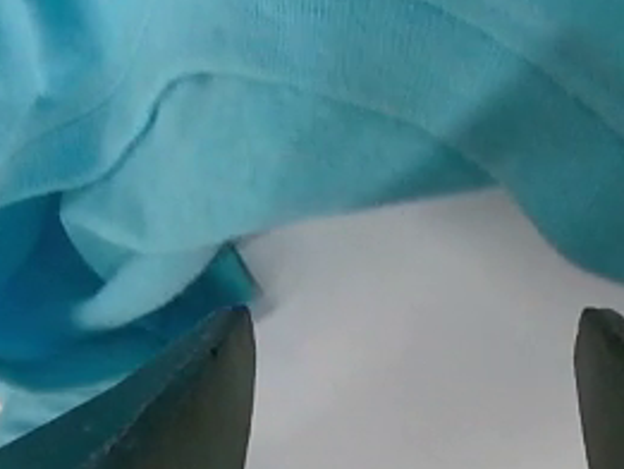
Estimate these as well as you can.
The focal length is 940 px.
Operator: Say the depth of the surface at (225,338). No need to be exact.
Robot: Roughly 14 centimeters.
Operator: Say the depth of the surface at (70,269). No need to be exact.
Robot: Roughly 22 centimeters.
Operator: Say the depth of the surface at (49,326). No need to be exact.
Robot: Roughly 22 centimeters.
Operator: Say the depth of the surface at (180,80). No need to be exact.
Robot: Roughly 16 centimeters.
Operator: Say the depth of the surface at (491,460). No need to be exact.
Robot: Roughly 20 centimeters.
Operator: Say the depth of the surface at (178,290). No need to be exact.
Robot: Roughly 20 centimeters.
